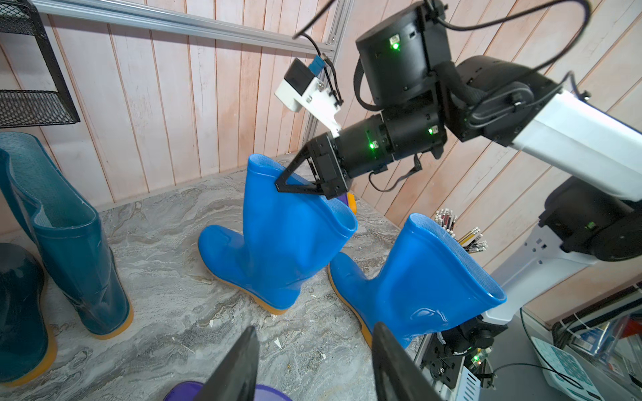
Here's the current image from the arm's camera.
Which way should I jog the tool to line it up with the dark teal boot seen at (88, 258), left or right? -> For the dark teal boot seen at (88, 258), it's left.
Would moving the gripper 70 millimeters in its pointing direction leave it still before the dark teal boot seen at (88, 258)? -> Yep.
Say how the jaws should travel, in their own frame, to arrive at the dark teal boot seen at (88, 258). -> Using the gripper's own axes, the move from the fingertips to the dark teal boot seen at (88, 258) is 237 millimeters left, 63 millimeters down and 123 millimeters forward.
